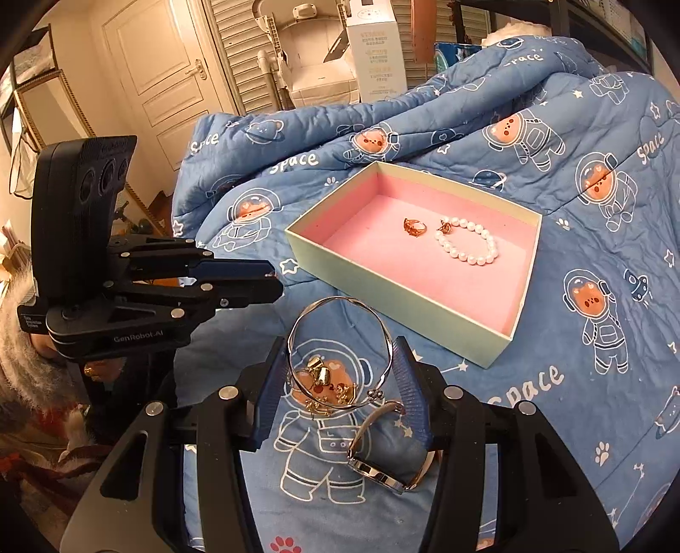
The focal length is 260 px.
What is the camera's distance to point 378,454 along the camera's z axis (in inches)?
5.59

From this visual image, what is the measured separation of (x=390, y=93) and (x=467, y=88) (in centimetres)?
29.1

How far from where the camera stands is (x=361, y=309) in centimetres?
21.9

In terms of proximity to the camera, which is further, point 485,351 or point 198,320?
point 485,351

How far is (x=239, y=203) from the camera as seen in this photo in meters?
0.328

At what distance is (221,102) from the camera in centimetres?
157.2

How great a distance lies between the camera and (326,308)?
0.225 metres

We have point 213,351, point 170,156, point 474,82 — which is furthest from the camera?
point 170,156

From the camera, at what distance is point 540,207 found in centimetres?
25.7

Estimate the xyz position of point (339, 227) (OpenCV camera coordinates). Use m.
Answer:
(0.001, -0.052, 0.288)

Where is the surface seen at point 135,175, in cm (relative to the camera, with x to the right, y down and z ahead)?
(-181.1, -87.8, 167.3)

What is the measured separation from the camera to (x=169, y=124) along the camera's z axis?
157.0 cm

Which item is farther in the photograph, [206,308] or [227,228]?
[227,228]

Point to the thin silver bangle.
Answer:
(340,353)

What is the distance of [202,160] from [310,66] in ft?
3.681

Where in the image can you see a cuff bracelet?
(382,459)

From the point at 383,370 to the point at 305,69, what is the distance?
1.403 metres

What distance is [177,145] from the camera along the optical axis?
173.6 centimetres

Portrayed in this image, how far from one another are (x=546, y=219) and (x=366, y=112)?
30.0cm
